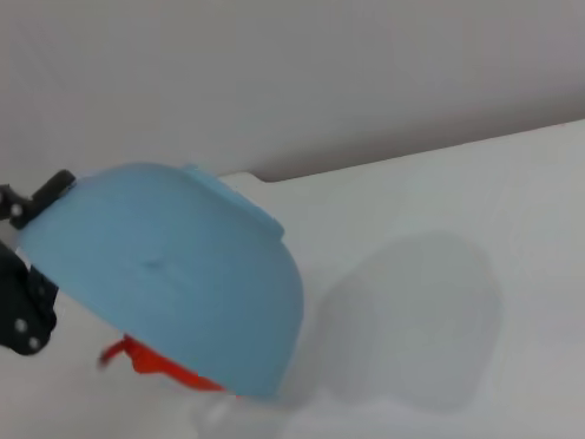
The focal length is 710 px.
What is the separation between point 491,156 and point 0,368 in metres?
0.549

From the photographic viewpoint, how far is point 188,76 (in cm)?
60.0

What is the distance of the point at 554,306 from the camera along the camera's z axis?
0.398 meters

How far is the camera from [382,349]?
455mm

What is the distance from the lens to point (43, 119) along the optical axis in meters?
0.722

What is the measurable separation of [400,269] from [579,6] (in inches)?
7.89

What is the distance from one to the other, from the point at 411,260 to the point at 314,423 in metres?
0.126

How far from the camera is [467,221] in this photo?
47.8 centimetres

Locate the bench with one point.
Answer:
[500,415]

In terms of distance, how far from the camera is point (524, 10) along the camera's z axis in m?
0.449

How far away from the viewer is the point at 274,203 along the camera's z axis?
632 millimetres

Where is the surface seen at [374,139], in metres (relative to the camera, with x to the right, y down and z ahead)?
(0.068, -0.066, 0.593)

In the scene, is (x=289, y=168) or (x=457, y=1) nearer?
(x=457, y=1)

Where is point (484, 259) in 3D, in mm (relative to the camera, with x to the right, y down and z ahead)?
(122, 25, 449)

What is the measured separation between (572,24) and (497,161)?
100mm

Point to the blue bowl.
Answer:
(183,279)

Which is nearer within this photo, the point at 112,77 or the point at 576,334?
the point at 576,334

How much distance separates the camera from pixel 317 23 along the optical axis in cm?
51.0

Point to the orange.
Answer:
[164, 368]
